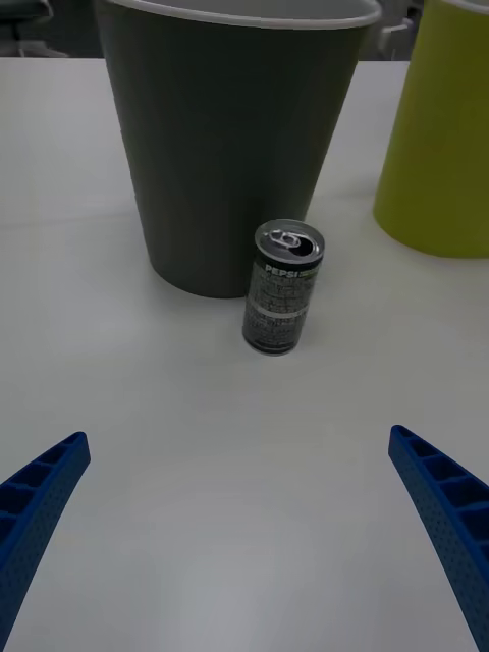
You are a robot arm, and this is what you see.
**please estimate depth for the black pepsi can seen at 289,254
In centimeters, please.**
28.6

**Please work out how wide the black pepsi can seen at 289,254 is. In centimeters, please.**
4.8

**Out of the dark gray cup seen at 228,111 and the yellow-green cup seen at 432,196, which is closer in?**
dark gray cup

